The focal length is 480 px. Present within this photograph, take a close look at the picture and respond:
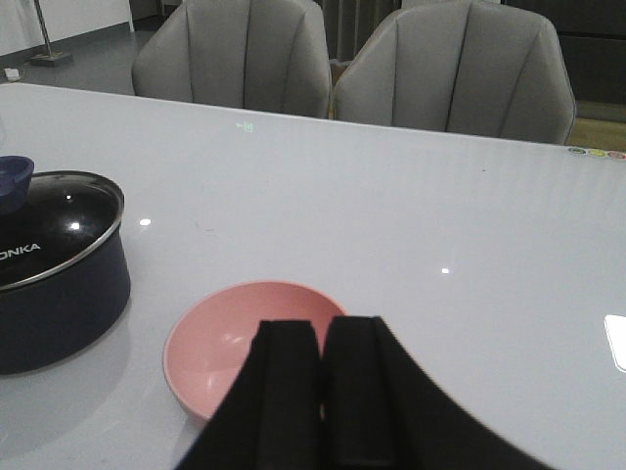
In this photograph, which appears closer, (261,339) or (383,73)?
(261,339)

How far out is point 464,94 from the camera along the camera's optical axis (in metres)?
1.014

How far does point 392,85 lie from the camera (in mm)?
1030

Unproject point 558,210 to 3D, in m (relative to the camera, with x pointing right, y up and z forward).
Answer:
(0.301, 0.019, 0.601)

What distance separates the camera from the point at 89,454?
0.327 m

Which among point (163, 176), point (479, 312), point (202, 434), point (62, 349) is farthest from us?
point (163, 176)

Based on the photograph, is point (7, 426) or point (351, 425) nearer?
point (351, 425)

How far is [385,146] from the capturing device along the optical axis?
2.515 ft

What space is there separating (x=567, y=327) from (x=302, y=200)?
0.331 m

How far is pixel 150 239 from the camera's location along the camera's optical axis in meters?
0.543

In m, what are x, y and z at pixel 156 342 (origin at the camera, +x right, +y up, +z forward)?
(-0.137, -0.100, 0.413)

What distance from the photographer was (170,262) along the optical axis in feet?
1.663

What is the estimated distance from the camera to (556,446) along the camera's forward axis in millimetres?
333

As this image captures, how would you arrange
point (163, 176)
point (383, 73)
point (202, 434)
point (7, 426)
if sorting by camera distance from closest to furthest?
1. point (202, 434)
2. point (7, 426)
3. point (163, 176)
4. point (383, 73)

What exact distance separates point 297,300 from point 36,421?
20.7 centimetres

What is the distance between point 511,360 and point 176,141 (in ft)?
1.959

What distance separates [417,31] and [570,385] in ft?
2.697

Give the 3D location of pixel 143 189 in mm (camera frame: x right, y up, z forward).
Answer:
(-232, 48, 641)

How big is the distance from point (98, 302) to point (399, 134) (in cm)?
56.3

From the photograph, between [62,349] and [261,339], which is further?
[62,349]

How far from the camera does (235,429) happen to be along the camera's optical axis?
7.7 cm

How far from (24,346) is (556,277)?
48.0 cm

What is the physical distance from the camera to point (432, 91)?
1029mm
